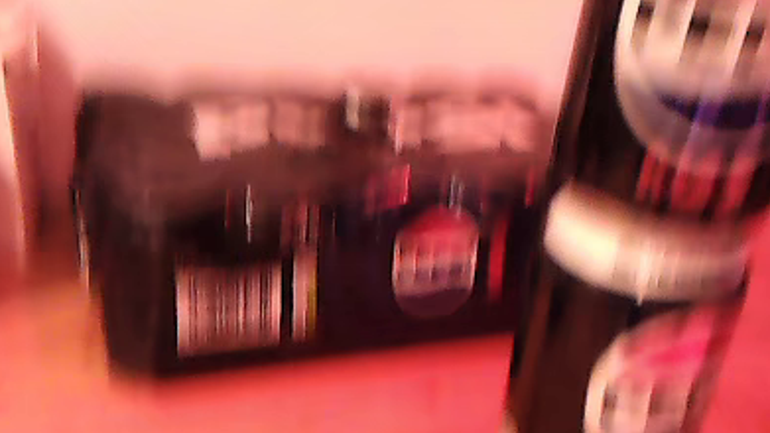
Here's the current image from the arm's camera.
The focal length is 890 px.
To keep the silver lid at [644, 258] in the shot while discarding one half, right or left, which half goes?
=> Left.
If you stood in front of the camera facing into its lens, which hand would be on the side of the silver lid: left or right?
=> Left.
